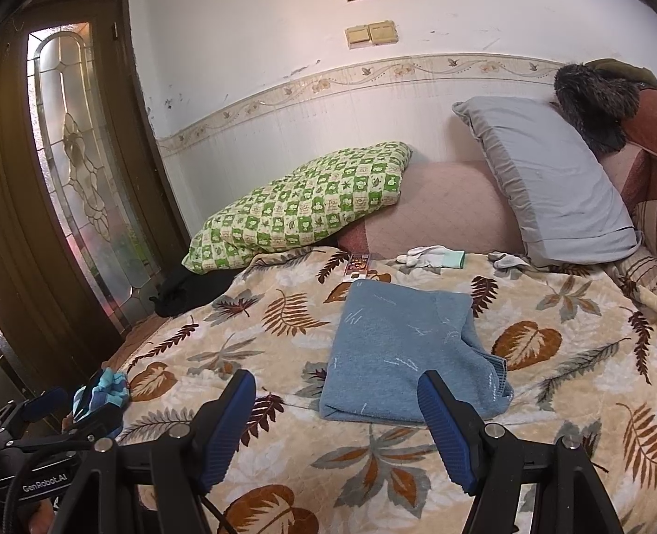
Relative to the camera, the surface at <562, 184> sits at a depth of 50 centimetres.
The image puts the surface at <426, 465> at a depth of 28 centimetres.
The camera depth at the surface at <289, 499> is 27 centimetres.
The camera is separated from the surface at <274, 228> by 76 centimetres.
